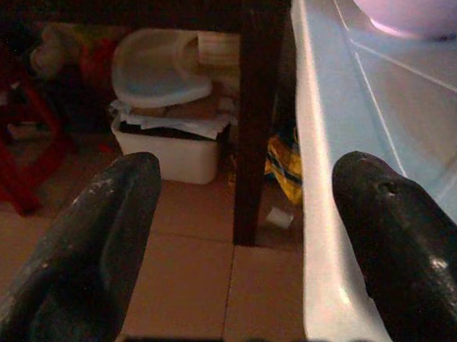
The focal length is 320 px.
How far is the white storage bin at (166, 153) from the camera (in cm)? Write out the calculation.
Actual size ≈ 28.5 cm
Edges: (118, 141), (216, 167)
Size in pixels = √((216 - 118)² + (167 - 141)²) = 101 px
Depth = focal length · actual size / size in pixels = 320 · 28.5 / 101 = 90.3 cm
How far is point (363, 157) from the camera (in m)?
0.094
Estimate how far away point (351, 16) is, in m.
0.268
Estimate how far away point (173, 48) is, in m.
1.005
